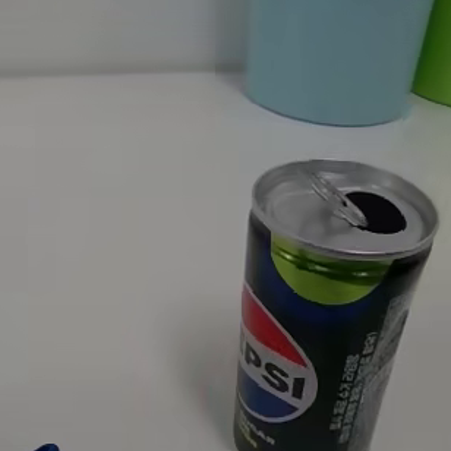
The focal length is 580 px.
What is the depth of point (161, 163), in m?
0.392
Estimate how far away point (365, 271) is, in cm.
14.3
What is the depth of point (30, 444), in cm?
20.1
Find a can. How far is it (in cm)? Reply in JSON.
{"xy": [327, 328], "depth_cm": 15.3}
